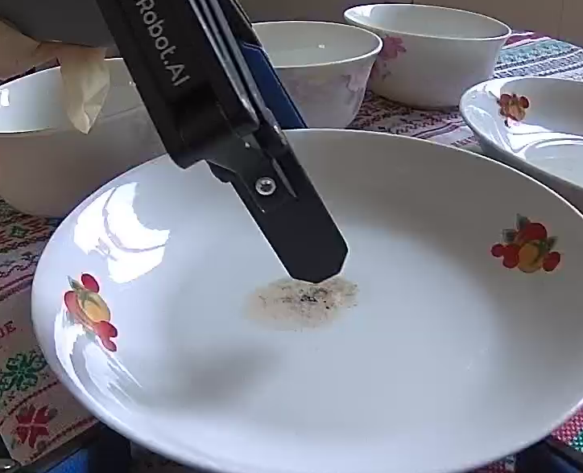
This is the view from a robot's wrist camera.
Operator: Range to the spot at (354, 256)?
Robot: 222 mm, roughly.
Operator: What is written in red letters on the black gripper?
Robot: The letters are white, not red.
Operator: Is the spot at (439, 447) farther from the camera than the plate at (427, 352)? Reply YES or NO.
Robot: NO
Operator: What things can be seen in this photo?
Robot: There is a black gripper, white dishes and bowls with floral or fruit decorations, a small patch of speckled residue, and a patterned tablecloth.
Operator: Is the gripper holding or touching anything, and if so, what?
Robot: It seems to be at the speckled residue on the plate.
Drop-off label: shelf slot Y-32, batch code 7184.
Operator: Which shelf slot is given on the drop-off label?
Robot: The drop-off label gives shelf slot Y-32.
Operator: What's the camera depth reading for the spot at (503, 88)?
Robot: About 326 mm from the camera.
